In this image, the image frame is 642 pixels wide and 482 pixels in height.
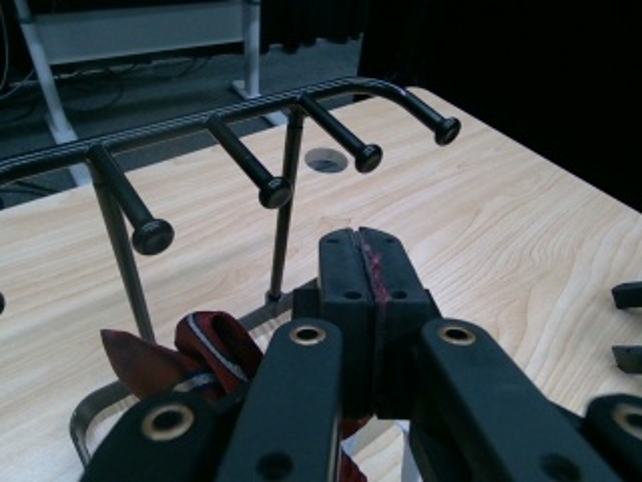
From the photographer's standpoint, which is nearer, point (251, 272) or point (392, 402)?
point (392, 402)

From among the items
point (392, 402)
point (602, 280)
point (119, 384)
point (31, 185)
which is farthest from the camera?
point (31, 185)

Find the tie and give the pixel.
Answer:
(207, 352)

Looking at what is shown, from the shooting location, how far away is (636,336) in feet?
1.199

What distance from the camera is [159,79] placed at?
1856 millimetres

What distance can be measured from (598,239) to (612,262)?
0.031 meters

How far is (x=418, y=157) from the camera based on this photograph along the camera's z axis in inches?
20.26

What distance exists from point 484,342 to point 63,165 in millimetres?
143

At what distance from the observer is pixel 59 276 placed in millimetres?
337

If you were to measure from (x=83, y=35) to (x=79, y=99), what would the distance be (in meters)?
0.367

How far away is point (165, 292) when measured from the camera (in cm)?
33.8

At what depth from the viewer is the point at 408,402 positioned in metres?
0.084

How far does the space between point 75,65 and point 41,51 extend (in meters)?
0.468

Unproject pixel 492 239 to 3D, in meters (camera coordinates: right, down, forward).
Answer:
(0.168, -0.001, 0.430)

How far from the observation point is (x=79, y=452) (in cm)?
22.7

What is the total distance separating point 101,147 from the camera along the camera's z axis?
14.9 cm

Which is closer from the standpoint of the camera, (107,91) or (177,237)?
(177,237)

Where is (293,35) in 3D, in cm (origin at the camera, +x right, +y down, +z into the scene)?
(-13.5, -102.5, 216.2)
